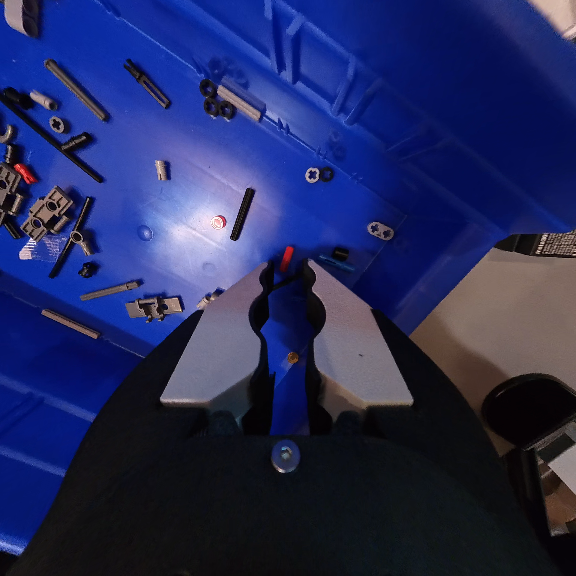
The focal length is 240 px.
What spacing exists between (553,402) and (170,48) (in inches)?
13.01

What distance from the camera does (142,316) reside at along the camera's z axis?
0.568ft

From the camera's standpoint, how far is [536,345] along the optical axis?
171 millimetres

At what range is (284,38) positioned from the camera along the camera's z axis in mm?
63

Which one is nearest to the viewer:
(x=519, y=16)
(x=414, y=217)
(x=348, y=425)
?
(x=519, y=16)

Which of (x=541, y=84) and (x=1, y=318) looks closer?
(x=541, y=84)

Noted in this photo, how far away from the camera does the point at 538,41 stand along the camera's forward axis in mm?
36

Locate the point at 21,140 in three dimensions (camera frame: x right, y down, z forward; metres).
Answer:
(-0.148, -0.082, 0.135)

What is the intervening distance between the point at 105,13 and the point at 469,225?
0.625ft

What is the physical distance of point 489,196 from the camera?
0.075 meters

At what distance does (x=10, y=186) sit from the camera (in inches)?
5.37

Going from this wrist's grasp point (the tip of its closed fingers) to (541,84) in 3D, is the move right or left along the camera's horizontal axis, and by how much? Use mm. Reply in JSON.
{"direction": "right", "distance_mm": 42}

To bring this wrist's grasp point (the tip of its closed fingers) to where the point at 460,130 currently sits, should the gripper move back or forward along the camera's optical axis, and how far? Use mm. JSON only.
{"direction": "back", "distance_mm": 94}

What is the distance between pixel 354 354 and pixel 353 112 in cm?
7.6

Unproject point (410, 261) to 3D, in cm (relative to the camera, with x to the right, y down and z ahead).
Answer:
(6.0, -1.3, 11.8)

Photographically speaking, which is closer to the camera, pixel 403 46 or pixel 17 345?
pixel 403 46

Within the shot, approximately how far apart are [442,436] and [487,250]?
0.080 metres

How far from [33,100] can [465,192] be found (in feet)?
0.689

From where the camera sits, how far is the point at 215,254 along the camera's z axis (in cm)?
15.4

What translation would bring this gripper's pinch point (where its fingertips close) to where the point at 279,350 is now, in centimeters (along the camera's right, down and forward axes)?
(-0.7, 6.2, 2.7)

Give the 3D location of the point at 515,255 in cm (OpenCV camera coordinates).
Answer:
(14.1, -2.0, 14.9)

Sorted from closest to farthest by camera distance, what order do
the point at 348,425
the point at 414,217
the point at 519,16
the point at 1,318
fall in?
the point at 519,16
the point at 348,425
the point at 414,217
the point at 1,318

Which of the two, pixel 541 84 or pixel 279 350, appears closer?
pixel 541 84

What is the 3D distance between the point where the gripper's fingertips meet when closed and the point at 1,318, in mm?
188

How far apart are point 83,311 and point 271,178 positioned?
162 mm

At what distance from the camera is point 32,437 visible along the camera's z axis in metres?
0.122

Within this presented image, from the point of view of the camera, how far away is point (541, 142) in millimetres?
49
